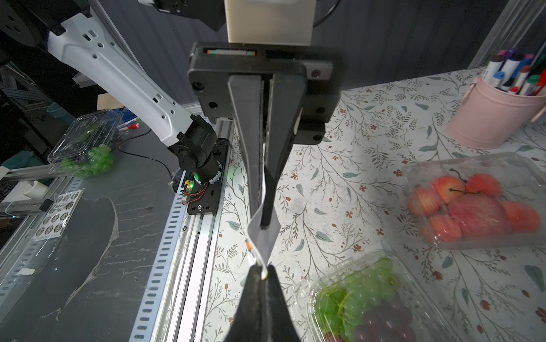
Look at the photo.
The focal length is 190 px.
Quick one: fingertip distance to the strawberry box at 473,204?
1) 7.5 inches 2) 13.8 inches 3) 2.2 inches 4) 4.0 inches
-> 2
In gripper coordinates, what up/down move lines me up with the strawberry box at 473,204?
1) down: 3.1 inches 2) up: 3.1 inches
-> 1
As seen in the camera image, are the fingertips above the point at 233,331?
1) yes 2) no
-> 1
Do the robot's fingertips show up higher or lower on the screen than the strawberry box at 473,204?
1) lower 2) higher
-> 1
